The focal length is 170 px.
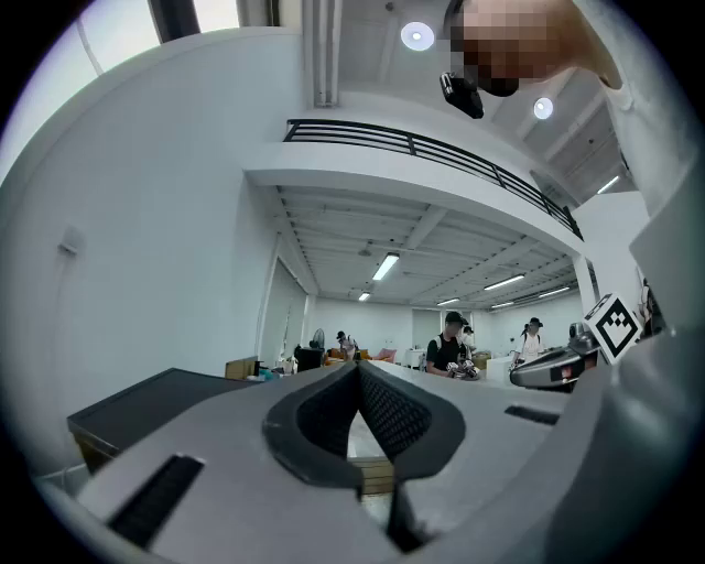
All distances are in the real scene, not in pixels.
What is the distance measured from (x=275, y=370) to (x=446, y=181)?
3.997m

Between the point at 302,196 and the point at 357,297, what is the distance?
13.827ft

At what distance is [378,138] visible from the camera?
180.8 cm

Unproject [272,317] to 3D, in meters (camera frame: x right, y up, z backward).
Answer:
(-1.546, -0.711, -2.902)

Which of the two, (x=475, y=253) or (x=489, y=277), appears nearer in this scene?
(x=475, y=253)

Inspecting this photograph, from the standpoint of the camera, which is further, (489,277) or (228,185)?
(489,277)

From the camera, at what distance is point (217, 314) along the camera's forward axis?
3.777ft

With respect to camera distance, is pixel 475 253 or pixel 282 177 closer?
pixel 282 177

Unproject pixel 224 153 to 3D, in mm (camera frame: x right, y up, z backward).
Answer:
(-1001, 973, -887)

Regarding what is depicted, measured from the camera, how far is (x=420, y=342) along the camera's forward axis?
5477 millimetres

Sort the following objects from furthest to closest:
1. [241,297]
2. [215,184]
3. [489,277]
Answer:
[489,277] → [241,297] → [215,184]

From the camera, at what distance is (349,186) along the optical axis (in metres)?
1.423

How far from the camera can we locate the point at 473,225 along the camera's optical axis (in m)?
2.081

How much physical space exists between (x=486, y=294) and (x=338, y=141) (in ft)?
19.180

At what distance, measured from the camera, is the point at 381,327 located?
18.606 feet

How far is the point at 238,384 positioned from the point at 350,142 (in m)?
2.510

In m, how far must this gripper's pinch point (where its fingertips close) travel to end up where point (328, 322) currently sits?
5.760

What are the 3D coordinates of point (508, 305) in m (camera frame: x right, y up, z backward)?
(5.415, -0.901, -4.583)

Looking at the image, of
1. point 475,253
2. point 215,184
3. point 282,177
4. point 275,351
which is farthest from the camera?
point 275,351

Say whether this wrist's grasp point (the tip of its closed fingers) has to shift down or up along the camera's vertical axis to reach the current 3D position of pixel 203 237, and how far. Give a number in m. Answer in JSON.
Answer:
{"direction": "up", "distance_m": 0.357}

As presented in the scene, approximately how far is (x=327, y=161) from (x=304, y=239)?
5.888ft

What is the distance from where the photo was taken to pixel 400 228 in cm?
239.1

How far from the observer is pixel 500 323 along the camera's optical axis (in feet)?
15.698

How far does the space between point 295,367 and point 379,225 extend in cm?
344.8

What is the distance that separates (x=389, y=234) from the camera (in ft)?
8.384

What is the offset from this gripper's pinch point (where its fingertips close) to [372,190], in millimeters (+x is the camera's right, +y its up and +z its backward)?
(162, 900, -1327)

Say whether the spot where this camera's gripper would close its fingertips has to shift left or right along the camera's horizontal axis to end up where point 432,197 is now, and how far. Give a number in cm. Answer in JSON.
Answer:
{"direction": "right", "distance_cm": 74.6}
